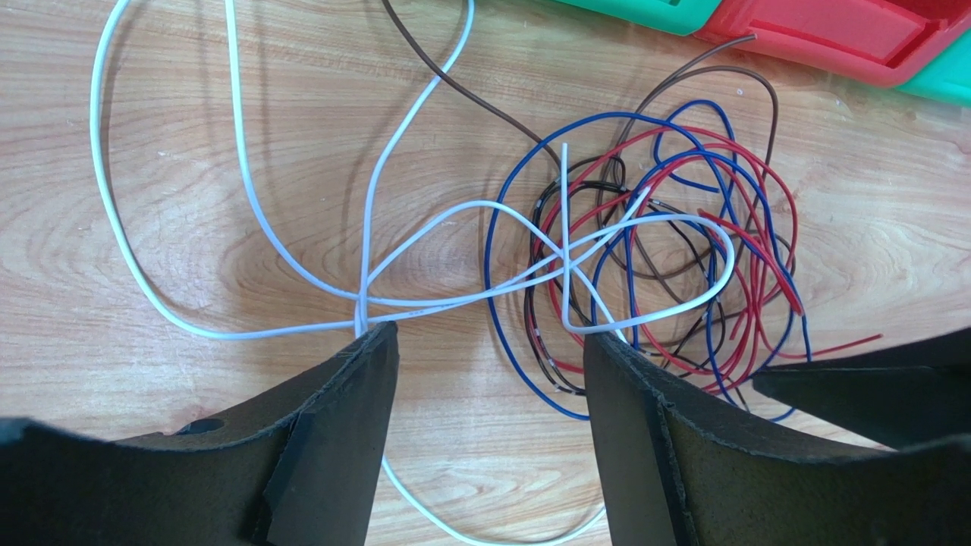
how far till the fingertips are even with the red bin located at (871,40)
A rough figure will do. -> The red bin located at (871,40) is 0.12 meters ahead.
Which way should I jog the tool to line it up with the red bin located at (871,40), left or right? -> Right, as far as I can tell.
